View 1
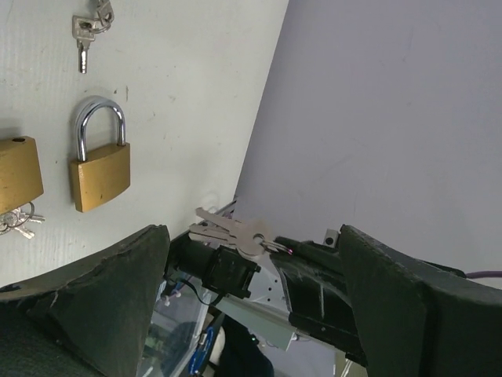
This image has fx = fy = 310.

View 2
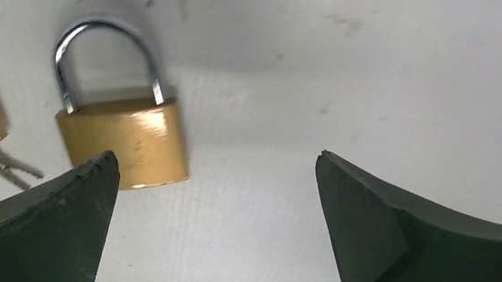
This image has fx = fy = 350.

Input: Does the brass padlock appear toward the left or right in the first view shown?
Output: Left.
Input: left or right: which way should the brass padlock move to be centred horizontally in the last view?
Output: Right.
